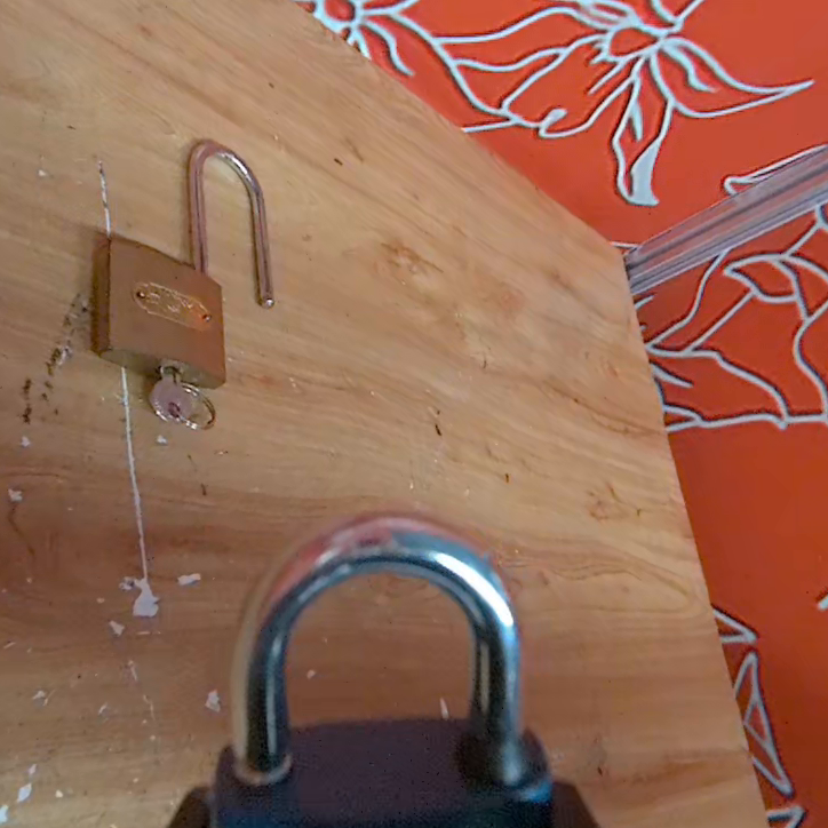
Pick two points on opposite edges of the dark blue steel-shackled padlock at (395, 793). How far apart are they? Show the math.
Real span ≈ 3.6 cm
Edge pixels: (213, 805), (552, 784)
Span in pixels = √((552 − 213)² + (805 − 784)²) = 340 px
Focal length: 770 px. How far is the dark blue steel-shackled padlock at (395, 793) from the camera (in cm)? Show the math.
Distance = focal length × real span / span in pixels = 770 × 3.6 / 340 = 8.2 cm
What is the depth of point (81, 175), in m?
0.326
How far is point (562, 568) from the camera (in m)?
0.504
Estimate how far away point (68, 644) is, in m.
0.256
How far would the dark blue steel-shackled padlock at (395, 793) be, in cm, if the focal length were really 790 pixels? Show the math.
Distance = focal length × real span / span in pixels = 790 × 3.6 / 340 = 8.4 cm
